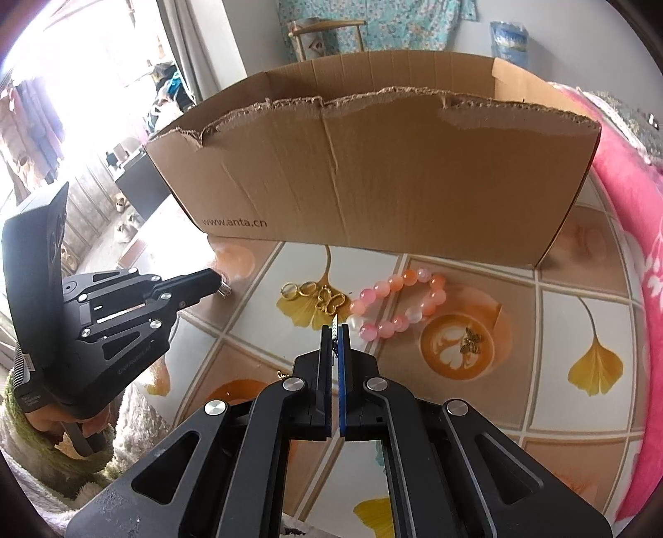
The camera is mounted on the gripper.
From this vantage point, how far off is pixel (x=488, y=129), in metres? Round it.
0.08 metres
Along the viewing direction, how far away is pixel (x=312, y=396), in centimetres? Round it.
8 centimetres
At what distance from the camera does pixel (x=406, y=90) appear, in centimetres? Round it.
8 centimetres
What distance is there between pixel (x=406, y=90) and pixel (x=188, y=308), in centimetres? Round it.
20 centimetres
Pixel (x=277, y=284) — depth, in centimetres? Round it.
18 centimetres
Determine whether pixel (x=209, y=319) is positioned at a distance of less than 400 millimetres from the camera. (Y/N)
Y
